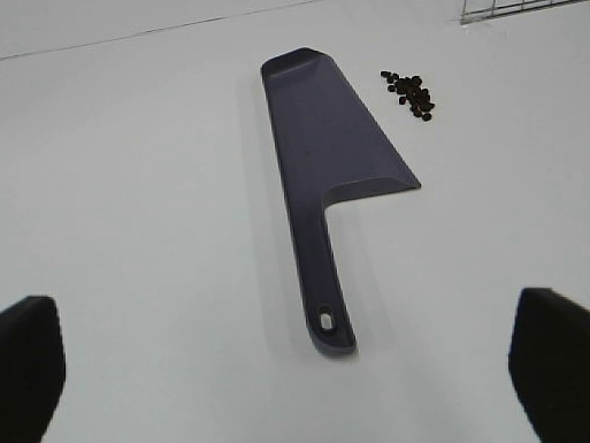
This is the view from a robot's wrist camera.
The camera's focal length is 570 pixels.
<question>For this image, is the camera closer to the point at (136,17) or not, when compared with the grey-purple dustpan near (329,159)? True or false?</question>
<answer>false</answer>
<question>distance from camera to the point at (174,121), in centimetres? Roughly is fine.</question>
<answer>57 centimetres</answer>
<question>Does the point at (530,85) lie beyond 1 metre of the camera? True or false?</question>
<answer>false</answer>
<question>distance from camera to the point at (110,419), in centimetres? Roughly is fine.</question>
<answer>39 centimetres</answer>
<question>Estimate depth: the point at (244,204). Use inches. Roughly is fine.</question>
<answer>20 inches</answer>
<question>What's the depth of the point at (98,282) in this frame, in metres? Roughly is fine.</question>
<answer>0.46 metres</answer>
